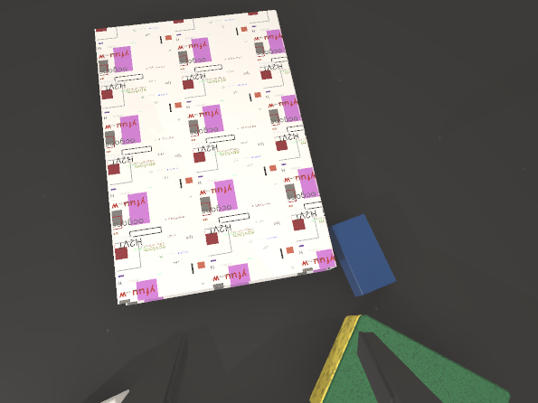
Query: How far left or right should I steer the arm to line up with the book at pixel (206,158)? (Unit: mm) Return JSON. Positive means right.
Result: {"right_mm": -37}
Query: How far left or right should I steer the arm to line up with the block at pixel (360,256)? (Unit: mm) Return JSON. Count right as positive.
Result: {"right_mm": 62}
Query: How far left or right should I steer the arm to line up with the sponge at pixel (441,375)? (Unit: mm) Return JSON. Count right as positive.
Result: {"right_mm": 96}
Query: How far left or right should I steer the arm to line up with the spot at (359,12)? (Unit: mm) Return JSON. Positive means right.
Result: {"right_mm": 82}
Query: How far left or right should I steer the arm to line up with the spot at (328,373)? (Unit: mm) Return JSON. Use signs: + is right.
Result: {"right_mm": 37}
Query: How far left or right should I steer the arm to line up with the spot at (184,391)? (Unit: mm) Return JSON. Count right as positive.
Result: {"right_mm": -48}
